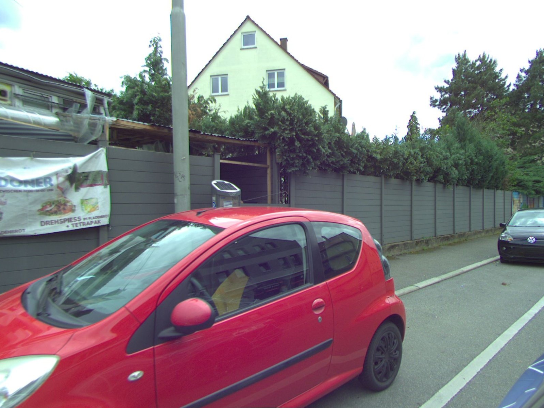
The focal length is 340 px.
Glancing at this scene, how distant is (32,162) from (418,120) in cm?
3939

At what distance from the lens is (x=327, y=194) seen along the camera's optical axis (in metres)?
7.63

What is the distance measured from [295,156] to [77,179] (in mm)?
3789

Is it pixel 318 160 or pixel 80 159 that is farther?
pixel 318 160

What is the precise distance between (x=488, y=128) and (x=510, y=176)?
6.30 metres

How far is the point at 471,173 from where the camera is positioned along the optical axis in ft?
44.3

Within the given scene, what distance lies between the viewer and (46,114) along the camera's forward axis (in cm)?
586

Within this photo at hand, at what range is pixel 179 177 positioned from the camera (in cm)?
489

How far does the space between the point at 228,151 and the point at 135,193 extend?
3.23 meters

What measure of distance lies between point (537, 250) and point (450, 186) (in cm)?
431

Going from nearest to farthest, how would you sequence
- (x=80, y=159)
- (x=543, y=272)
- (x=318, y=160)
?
(x=80, y=159) < (x=318, y=160) < (x=543, y=272)

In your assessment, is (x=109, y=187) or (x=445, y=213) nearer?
(x=109, y=187)

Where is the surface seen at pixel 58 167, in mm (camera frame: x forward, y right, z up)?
(4068, -2595, 428)

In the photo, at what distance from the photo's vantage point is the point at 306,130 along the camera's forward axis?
649cm

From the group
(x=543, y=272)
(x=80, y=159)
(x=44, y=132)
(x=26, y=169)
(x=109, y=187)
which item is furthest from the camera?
(x=543, y=272)

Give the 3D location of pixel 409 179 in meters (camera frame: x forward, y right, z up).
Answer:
(10.34, 4.19, 0.72)

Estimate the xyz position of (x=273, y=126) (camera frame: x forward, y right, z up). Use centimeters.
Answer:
(608, 3, 134)

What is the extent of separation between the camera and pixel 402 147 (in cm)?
1037

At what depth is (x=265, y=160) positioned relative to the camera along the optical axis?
6855mm

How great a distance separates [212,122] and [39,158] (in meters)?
3.88

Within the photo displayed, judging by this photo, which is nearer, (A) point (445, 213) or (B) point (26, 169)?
(B) point (26, 169)

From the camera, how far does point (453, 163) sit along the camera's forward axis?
12683mm

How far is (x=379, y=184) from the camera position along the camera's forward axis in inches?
361
